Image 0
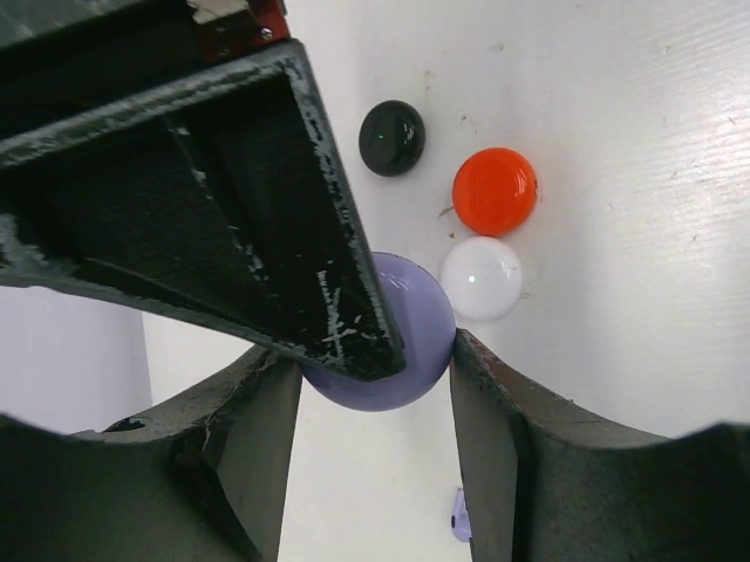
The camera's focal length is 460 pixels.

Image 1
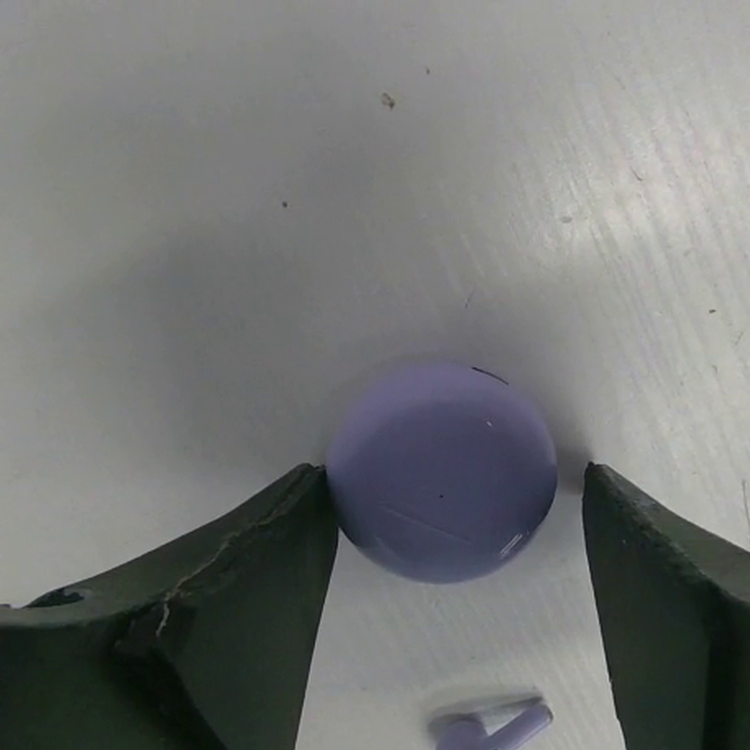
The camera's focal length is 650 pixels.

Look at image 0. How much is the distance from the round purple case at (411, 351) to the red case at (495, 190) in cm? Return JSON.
{"answer_cm": 15.5}

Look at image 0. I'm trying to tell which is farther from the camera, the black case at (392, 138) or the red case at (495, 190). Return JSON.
{"answer": "black case"}

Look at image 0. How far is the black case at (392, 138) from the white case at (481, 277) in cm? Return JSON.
{"answer_cm": 10.7}

